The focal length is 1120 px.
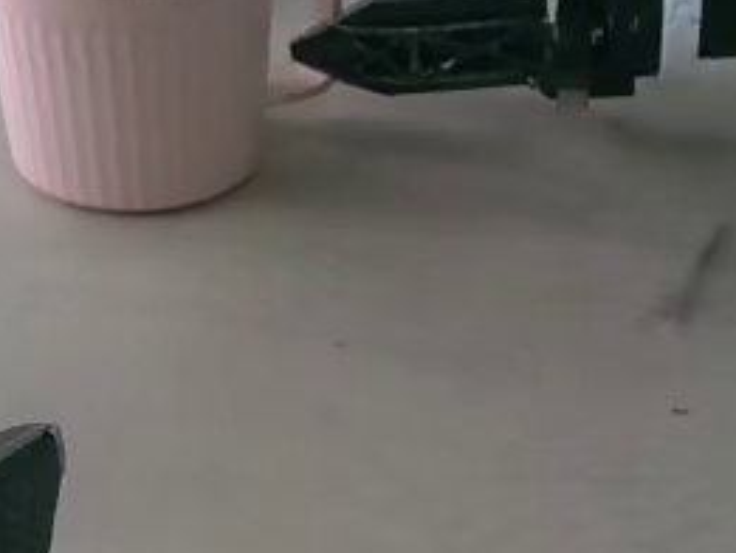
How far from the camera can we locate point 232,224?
321mm

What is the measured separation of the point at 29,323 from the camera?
0.916 feet

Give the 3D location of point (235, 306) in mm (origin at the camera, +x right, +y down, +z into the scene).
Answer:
(-34, 8, 288)

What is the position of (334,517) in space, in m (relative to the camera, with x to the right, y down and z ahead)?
(-0.007, 0.051, 0.231)

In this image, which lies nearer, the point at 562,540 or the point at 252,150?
the point at 562,540

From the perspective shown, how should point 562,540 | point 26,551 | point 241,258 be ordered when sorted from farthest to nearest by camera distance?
1. point 241,258
2. point 562,540
3. point 26,551

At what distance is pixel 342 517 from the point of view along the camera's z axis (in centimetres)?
23.1

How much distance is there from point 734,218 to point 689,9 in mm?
61

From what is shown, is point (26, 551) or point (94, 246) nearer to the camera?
point (26, 551)

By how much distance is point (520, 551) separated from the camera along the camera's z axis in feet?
0.739

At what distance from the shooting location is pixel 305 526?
8.97 inches

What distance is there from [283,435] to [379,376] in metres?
0.031

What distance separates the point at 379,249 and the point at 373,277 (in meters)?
0.014

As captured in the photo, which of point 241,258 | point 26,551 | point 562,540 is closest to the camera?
point 26,551

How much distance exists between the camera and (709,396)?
26.9 cm

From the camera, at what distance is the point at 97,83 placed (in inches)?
11.63

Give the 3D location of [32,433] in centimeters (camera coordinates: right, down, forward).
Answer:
(-2.9, 1.3, 9.4)

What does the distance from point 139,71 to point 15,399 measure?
92 millimetres

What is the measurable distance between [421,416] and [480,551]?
0.140ft

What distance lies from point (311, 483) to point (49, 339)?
81 mm

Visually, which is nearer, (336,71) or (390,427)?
(390,427)

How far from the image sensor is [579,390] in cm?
27.0

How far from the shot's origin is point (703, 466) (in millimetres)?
248
